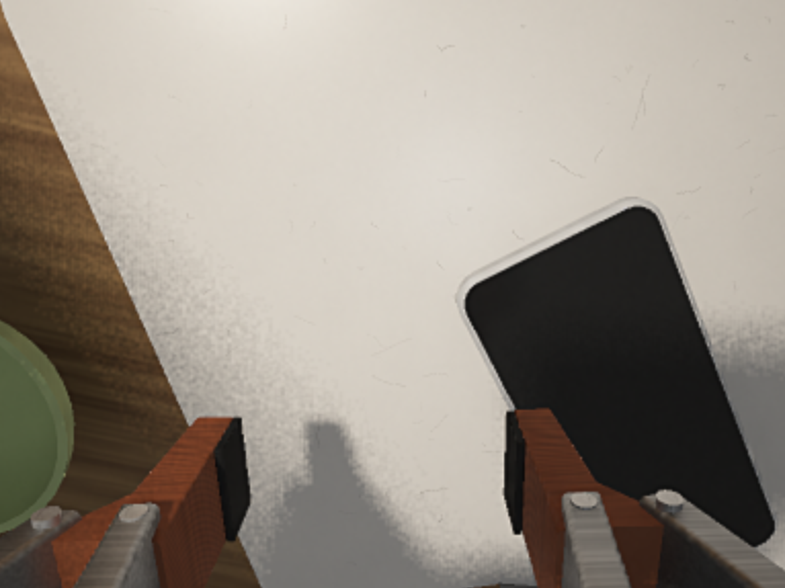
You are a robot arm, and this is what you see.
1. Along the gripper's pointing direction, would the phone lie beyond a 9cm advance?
no
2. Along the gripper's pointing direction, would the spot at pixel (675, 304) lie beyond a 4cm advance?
yes
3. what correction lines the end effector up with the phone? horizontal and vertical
7.8cm right and 0.4cm up
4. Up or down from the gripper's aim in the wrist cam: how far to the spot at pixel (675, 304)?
2.4cm up
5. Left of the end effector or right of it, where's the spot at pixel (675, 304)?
right
